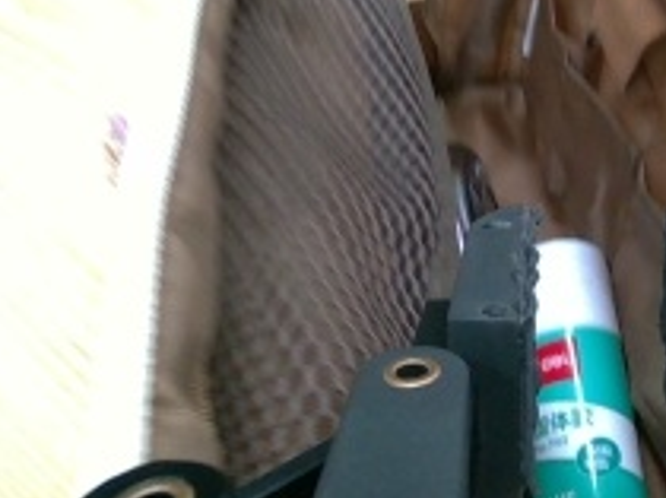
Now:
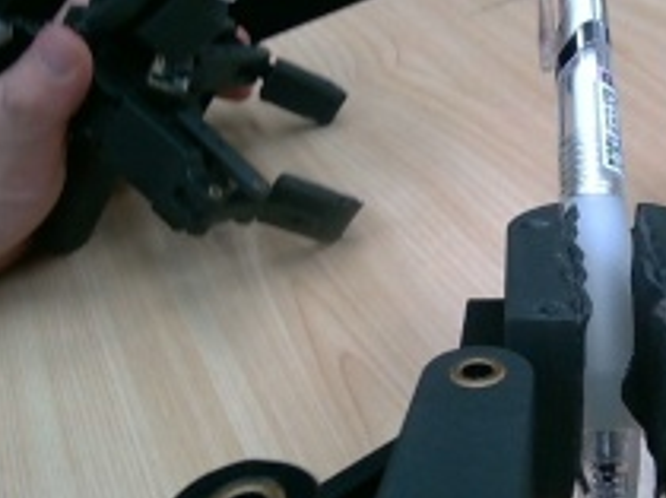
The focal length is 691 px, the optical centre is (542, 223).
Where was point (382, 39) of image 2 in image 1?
out of view
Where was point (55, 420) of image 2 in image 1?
out of view
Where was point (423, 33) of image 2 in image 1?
out of view
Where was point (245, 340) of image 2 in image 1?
out of view
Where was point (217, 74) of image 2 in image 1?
out of view
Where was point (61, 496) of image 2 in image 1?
out of view
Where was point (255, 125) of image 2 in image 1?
out of view
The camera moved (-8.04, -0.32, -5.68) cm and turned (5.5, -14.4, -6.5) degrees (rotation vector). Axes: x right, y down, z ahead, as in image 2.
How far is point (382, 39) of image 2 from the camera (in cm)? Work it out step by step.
Same point in image 1: out of view, so can't triangulate
Depth by eye ≈ 44.2 cm
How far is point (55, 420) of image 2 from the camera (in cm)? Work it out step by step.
Same point in image 1: out of view, so can't triangulate
Depth by eye ≈ 26.2 cm
